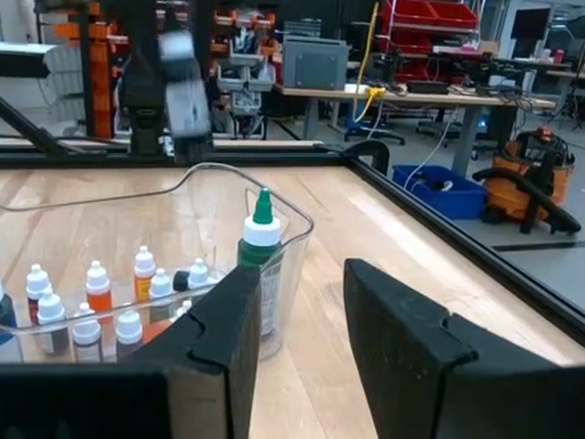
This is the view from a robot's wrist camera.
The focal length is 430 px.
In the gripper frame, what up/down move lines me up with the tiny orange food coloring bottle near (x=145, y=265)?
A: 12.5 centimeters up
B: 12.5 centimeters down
B
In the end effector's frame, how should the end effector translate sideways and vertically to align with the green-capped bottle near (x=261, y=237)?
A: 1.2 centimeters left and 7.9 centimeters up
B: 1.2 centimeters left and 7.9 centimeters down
B
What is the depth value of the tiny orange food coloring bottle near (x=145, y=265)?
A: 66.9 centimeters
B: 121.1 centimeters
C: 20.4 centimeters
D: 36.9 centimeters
D
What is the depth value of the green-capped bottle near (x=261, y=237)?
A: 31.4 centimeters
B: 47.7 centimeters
A
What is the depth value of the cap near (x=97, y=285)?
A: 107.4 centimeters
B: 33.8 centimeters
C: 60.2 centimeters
B
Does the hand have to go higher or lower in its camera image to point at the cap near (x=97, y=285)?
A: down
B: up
A
